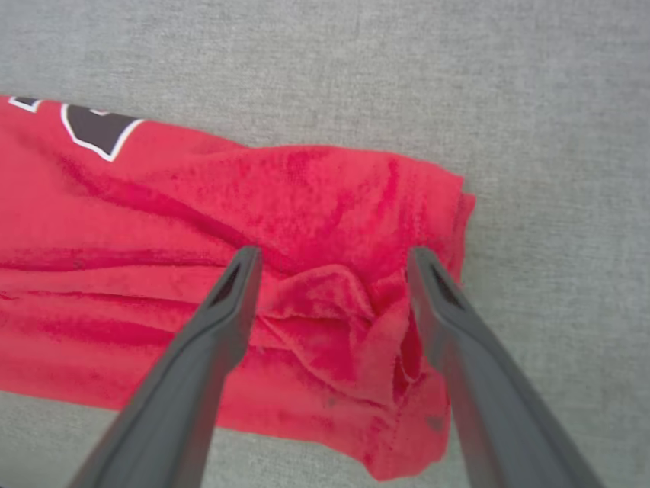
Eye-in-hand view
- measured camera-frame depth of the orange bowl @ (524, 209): not in view
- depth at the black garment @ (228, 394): not visible
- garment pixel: (109, 216)
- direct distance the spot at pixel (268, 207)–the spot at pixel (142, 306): 7.4cm
